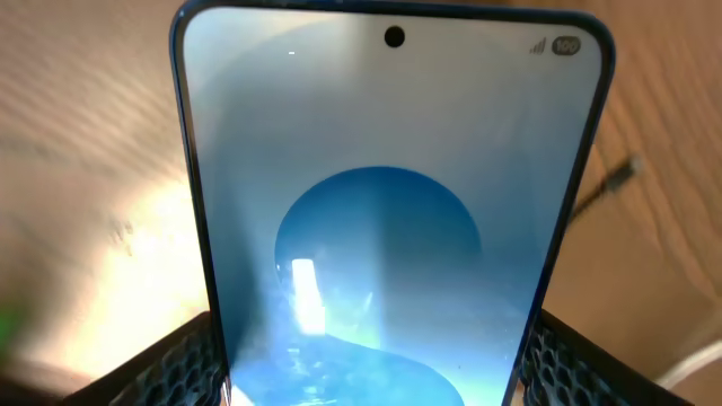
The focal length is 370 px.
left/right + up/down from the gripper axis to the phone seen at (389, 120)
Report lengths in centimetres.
right: 0.6, then up: 5.7

